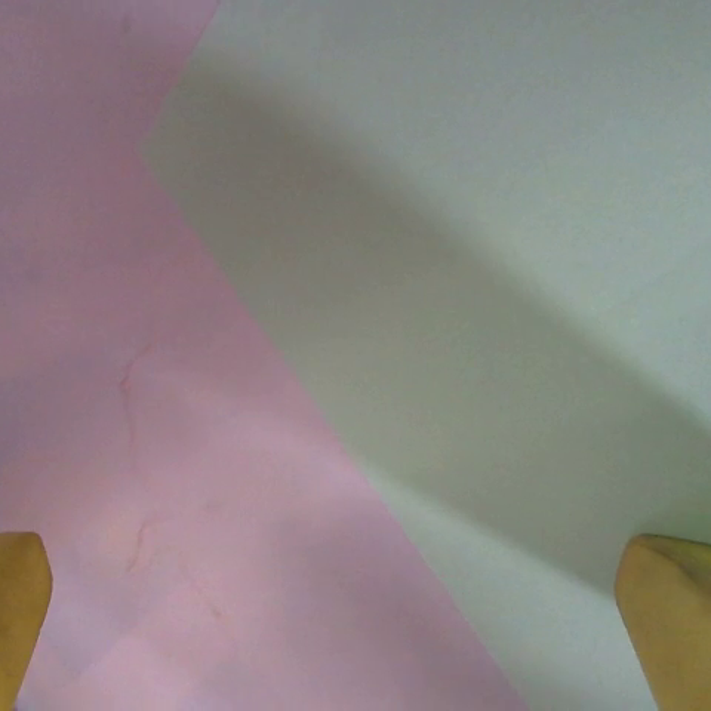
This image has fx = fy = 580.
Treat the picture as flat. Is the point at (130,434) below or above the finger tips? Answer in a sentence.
The point at (130,434) appears above the finger tips in the picture.
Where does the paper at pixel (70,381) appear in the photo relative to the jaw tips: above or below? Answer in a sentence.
The paper at pixel (70,381) appears above the jaw tips in the photo.
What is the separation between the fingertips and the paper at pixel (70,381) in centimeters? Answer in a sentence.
Right now, the paper at pixel (70,381) is 11.3 cm from the gripper tips.
